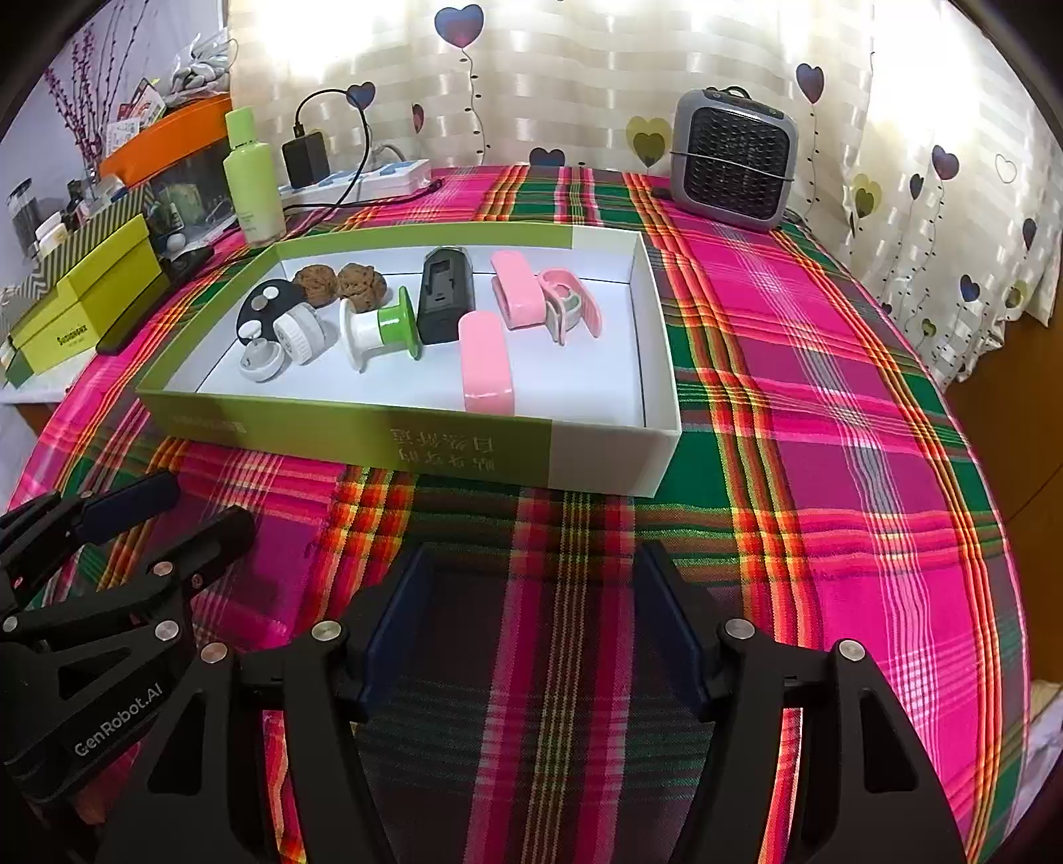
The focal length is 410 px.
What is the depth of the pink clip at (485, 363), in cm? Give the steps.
Actual size ≈ 1.7 cm
Endpoints: (461, 366), (508, 361)
Apparent size = √((508 − 461)² + (366 − 361)²) = 47 px
Distance from the camera = focal length × actual size ÷ apparent size = 410 × 1.7 ÷ 47 = 14.8 cm
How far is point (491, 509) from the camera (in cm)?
13.5
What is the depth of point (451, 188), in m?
0.37
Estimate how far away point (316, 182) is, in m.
0.37
